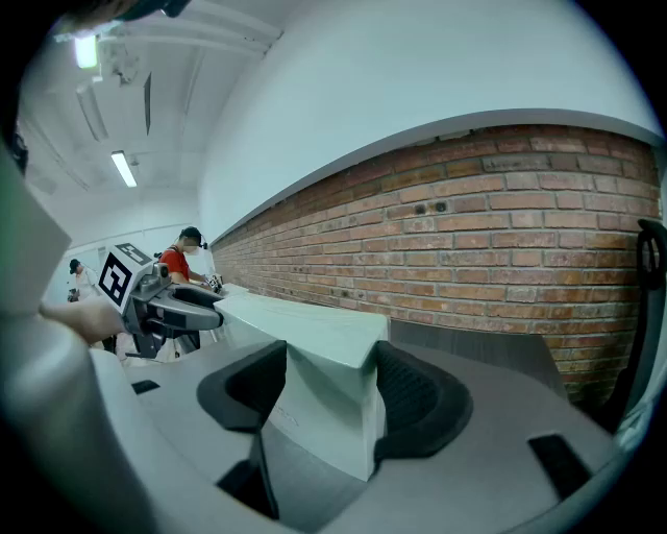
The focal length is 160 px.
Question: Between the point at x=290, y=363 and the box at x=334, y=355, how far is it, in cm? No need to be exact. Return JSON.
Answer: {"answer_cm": 4}

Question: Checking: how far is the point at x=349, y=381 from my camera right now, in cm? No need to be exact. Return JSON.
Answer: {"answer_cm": 8}

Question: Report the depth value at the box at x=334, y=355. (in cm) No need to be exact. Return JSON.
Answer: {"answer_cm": 8}

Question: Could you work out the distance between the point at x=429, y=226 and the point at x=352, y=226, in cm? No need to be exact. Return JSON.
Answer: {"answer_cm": 33}

